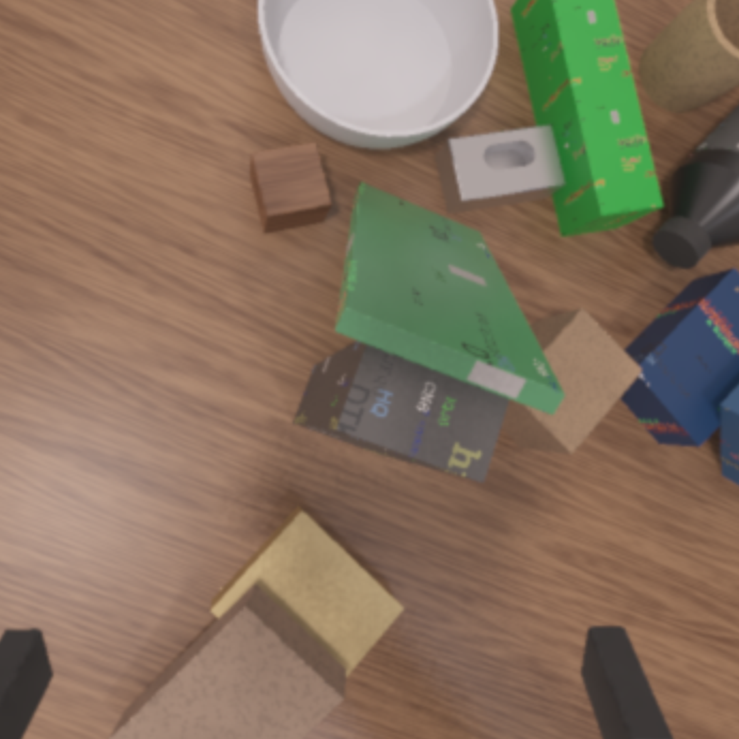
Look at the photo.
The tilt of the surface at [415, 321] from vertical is 33 degrees.
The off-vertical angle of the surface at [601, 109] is 90 degrees.
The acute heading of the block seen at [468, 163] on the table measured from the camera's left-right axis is 13 degrees.
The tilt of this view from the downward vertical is 12 degrees.
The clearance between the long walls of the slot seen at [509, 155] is 0.016 m.
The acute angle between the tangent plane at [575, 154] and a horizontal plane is 89 degrees.
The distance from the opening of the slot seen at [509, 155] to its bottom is 0.014 m.
